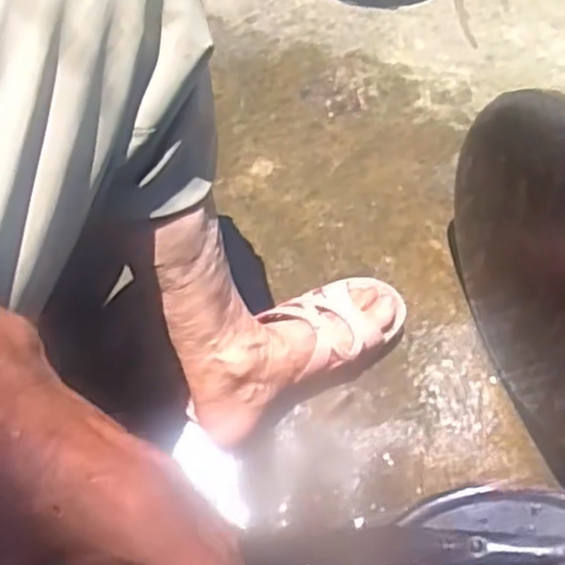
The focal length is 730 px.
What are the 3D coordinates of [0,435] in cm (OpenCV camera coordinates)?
(-9.9, 5.2, 27.0)

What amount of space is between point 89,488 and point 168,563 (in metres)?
0.037

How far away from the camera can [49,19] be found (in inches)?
15.34

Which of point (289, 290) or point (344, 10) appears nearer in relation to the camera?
point (289, 290)

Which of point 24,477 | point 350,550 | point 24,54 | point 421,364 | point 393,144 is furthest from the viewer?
point 393,144

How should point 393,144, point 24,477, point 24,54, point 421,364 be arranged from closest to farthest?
point 24,477, point 24,54, point 421,364, point 393,144

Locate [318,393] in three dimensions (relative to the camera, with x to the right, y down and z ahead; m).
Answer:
(0.036, 0.105, 0.735)

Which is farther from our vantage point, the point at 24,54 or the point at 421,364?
the point at 421,364

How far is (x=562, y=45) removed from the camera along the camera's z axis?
2.939 ft

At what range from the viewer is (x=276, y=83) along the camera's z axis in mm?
862

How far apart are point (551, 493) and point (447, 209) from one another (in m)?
0.323

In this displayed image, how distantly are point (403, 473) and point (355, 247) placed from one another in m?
0.231

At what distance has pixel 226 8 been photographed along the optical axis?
90.9 cm

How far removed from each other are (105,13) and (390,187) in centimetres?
47.9

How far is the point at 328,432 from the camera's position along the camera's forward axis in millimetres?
724

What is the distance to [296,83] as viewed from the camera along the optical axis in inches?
34.02

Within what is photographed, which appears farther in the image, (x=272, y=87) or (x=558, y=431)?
(x=272, y=87)

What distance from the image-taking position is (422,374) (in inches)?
29.39

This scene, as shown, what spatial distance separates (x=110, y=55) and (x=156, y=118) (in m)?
0.050

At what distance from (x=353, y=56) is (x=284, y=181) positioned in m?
0.202

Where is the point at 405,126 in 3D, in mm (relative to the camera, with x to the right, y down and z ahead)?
(148, -187, 854)

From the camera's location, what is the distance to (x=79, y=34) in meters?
0.394

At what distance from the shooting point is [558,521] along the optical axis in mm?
604
